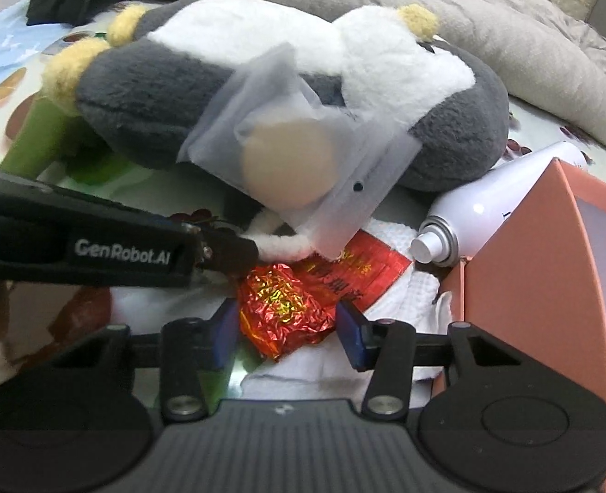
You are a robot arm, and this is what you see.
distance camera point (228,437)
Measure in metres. 0.050 meters
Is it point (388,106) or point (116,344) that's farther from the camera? Point (388,106)
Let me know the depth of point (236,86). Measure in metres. 0.148 meters
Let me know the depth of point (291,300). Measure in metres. 0.173 meters
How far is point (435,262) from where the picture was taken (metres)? 0.204 meters
